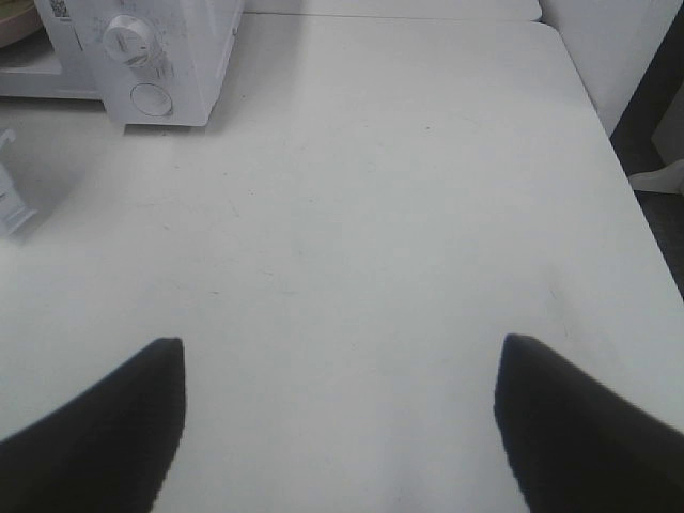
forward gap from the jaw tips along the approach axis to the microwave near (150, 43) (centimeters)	36.4
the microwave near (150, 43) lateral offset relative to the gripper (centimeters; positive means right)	-14.7
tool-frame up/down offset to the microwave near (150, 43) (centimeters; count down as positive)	-6.2
